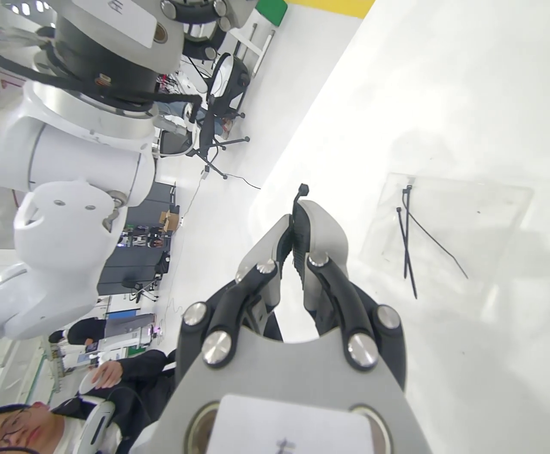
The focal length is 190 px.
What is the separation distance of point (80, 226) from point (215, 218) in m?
2.44

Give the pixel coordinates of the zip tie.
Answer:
[303,189]

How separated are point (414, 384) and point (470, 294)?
0.10m

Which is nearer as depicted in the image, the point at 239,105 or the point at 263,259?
the point at 263,259

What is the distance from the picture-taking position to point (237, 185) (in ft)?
7.18

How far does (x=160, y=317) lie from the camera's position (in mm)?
3627

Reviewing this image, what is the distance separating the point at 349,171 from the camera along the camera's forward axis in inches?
10.31

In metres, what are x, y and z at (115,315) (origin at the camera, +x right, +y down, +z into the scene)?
(-3.186, 1.865, 3.477)

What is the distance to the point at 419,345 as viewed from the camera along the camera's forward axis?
0.17m

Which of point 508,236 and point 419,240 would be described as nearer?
point 508,236

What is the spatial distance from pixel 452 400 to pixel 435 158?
0.678 ft

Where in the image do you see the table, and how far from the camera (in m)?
[430,86], 0.203 m

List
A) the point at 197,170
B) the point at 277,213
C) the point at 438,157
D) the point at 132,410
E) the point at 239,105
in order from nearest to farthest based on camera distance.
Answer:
the point at 438,157
the point at 277,213
the point at 132,410
the point at 239,105
the point at 197,170

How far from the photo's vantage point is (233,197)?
2.22 metres

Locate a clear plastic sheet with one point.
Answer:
(473, 201)

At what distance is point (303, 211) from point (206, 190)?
322.4 centimetres

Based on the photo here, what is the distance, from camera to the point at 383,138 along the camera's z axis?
23.3cm

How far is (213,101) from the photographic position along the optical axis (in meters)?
2.32

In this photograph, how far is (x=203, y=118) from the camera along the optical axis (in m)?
2.35

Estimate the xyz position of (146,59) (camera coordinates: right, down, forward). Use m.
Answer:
(-0.109, -0.115, 0.145)
